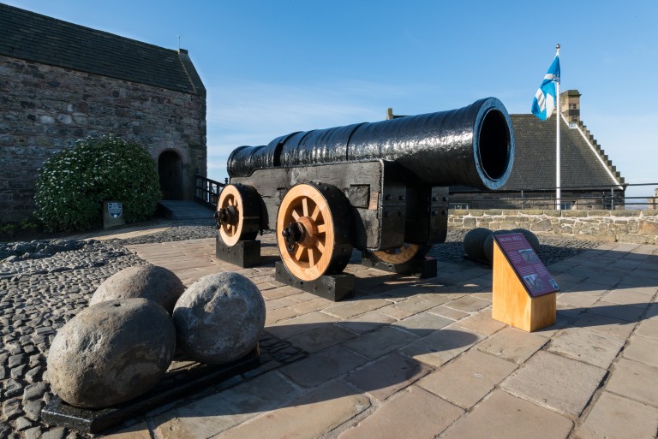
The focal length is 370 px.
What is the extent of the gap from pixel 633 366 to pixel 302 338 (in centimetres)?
220

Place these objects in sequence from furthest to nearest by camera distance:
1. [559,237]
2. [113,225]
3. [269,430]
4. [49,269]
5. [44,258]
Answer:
1. [113,225]
2. [559,237]
3. [44,258]
4. [49,269]
5. [269,430]

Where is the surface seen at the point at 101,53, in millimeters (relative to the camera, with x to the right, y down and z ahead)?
(-8653, -6323, 14031)

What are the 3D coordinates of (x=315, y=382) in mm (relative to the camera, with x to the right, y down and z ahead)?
(-78, 951, 2154)

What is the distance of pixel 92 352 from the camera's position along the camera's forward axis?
1.70 meters

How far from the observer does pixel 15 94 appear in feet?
38.6

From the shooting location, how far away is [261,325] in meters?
2.35

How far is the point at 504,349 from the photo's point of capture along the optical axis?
8.57ft

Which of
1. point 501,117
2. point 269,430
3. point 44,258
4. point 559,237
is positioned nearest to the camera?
point 269,430

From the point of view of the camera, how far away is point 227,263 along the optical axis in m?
5.83

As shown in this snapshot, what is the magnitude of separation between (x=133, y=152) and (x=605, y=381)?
13.3m

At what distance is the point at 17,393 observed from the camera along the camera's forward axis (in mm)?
2004

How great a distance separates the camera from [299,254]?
4.20 meters

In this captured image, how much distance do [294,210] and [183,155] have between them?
12.6 metres

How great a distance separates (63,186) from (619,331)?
13.3 metres

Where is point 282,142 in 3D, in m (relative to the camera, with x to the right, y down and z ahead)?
(-0.69, -1.14, 5.45)

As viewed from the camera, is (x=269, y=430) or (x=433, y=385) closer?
(x=269, y=430)

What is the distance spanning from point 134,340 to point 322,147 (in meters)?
3.32

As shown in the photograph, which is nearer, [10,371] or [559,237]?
[10,371]

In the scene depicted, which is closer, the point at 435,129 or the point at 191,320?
the point at 191,320

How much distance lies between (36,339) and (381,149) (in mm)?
3408

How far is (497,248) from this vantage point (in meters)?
3.21

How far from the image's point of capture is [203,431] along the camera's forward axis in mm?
1714
